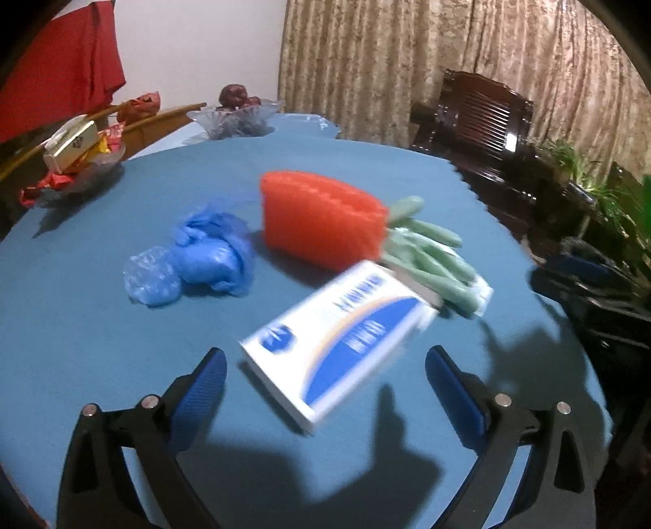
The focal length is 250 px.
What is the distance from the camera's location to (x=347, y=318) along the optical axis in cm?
13.6

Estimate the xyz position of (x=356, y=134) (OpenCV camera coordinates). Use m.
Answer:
(0.271, -1.273, 1.972)

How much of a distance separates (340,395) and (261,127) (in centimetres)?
65.7

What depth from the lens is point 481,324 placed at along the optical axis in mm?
177

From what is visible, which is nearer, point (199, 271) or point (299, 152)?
point (199, 271)

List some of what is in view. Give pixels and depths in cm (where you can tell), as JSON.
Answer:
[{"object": "pale green glove", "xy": [431, 259], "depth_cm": 18.8}, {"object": "orange foam net", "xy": [322, 220]}]

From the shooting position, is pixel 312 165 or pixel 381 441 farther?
pixel 312 165

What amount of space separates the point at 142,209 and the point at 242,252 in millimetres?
235

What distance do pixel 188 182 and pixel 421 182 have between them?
384 mm

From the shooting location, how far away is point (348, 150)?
44.7cm

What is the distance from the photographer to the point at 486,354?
157 millimetres

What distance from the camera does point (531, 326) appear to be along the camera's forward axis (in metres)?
0.178

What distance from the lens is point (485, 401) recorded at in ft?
0.206

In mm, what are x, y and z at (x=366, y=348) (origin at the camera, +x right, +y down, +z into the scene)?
(21, 36, 122)

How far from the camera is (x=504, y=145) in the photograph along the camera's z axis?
121.7 centimetres

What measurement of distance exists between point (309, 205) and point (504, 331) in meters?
0.192

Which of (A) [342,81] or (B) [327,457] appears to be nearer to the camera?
(B) [327,457]

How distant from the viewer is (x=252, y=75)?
5.203ft
